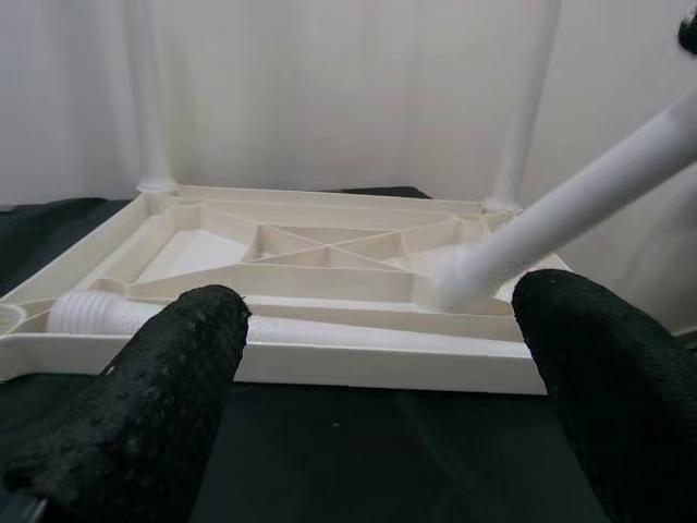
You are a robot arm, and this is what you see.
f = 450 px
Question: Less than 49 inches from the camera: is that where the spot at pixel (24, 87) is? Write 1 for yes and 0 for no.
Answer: 1

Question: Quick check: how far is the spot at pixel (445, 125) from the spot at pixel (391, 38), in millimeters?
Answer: 181 millimeters

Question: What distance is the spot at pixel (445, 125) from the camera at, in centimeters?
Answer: 78.6 centimeters

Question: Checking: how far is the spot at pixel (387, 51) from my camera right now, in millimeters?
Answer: 697 millimeters

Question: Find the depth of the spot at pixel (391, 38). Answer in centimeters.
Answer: 69.1 centimeters

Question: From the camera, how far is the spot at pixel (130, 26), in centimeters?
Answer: 46.8 centimeters

